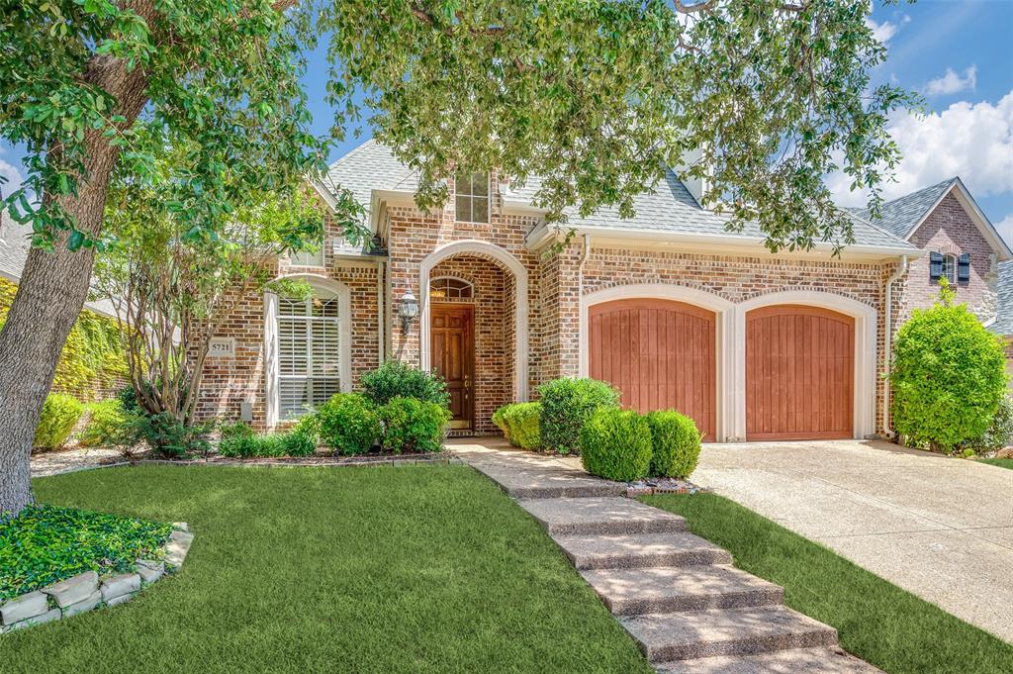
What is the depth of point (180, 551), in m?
4.098
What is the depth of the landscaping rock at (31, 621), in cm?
310.9
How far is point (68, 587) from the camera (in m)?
3.270
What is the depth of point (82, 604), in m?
3.270
